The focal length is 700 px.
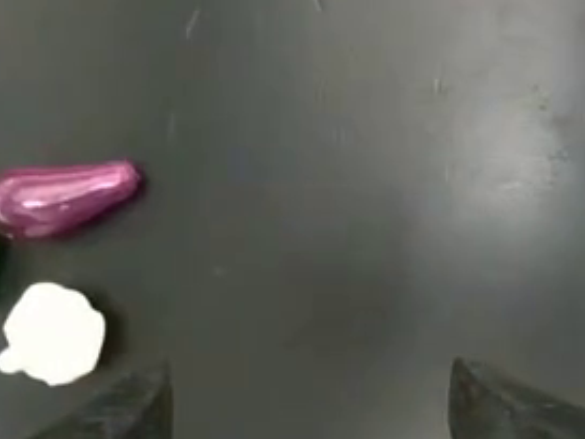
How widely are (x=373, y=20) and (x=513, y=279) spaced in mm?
100

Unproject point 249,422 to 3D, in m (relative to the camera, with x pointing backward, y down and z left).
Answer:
(-0.247, 0.074, 0.016)

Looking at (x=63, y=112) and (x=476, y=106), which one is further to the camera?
(x=63, y=112)

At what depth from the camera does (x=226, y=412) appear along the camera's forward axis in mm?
248

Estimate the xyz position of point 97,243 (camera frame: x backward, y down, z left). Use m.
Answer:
(-0.259, 0.009, 0.074)

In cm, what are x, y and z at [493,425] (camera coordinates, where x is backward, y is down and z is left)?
(-9.0, 2.7, -2.6)

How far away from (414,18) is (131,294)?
14.0 cm

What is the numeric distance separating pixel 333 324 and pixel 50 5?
162mm

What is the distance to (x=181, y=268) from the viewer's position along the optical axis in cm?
25.3

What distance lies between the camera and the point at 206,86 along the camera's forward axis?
0.254 m

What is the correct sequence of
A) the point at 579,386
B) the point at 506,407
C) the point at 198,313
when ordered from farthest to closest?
the point at 198,313 → the point at 579,386 → the point at 506,407

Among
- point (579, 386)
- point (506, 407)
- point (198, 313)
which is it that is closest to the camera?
point (506, 407)

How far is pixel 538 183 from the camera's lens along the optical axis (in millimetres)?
234

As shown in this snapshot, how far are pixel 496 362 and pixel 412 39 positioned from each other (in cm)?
11.3

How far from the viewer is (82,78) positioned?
0.263 meters

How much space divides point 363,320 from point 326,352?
0.056 ft

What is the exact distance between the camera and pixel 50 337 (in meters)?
0.241

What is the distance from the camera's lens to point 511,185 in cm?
23.5

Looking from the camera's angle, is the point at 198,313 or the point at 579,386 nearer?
the point at 579,386

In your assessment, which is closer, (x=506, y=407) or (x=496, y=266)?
(x=506, y=407)

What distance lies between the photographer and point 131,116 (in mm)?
259

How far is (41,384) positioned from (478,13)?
8.19 inches

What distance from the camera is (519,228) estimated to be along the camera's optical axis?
23.4 cm
